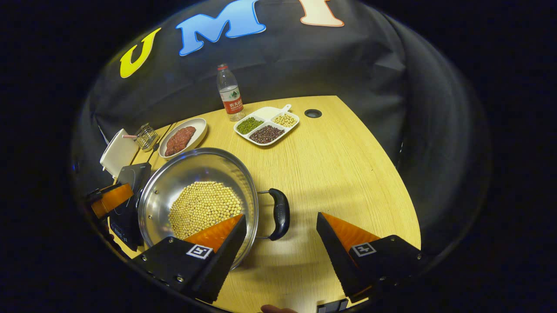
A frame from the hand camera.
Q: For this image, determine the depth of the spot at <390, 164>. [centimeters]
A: ~24.0 centimeters
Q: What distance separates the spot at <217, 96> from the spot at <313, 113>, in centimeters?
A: ~39.2 centimeters
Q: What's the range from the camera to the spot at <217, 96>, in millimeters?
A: ~481 millimeters
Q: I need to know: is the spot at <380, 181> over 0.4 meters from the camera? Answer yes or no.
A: No
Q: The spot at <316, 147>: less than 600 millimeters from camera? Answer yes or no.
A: Yes
